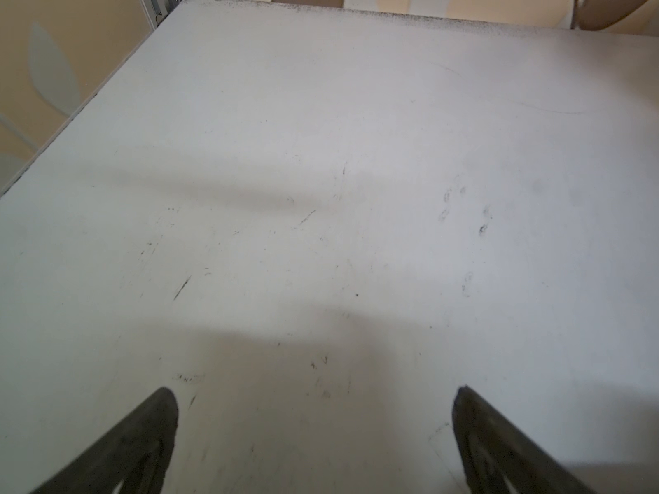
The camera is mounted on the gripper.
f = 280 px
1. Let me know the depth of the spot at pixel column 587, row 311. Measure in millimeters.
154 millimeters.
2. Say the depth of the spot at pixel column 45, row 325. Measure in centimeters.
13.5 centimeters.
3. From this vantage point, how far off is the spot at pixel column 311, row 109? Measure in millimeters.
229 millimeters.
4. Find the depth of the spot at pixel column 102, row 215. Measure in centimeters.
16.9 centimeters.
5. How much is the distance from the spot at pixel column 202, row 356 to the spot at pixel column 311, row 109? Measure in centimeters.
19.0 centimeters.
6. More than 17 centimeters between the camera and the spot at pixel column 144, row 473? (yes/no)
No.
